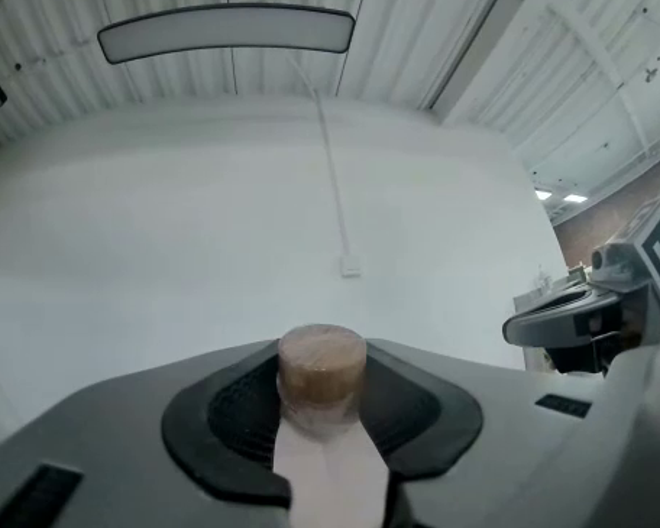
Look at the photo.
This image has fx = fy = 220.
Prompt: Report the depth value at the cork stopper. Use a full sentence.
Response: The camera's distance to the cork stopper comes out to 0.084 m.

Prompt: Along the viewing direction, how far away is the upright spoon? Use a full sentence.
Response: I can't answer that: there isn't an upright spoon in the photo.

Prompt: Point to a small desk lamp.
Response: I can't find the small desk lamp in this picture.

